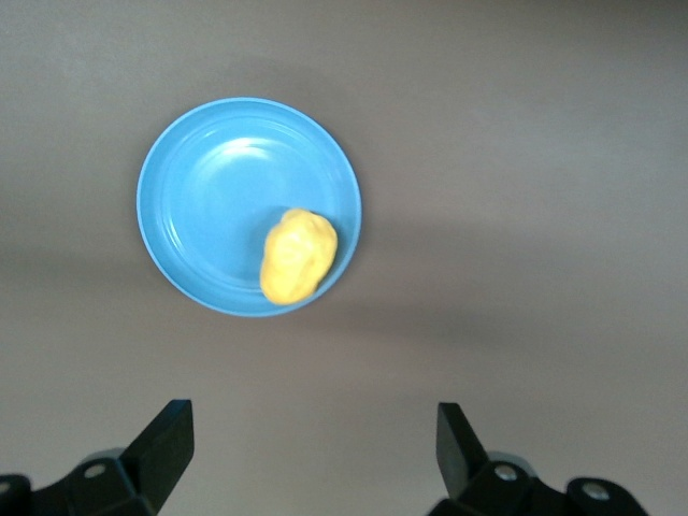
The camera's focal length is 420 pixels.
**Question:** I need to center on the potato. Shift left or right?
A. left
B. right
**Answer:** A

**Question:** How much do I need to move up or down, in my own frame, to center the gripper on the potato?
A. up 4.2 centimetres
B. down 4.2 centimetres
**Answer:** A

**Question:** How far should the end effector advance along its axis to be level with the potato?
A. 19.8 centimetres
B. 34.0 centimetres
**Answer:** A

